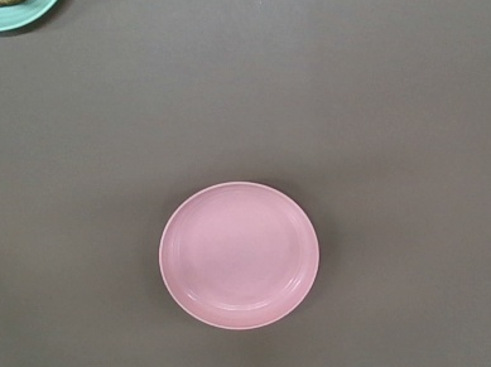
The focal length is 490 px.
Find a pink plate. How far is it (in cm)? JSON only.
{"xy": [240, 256], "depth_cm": 63.0}
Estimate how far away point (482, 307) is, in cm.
68.6
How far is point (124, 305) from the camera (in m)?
0.638
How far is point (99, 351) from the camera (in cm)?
65.2
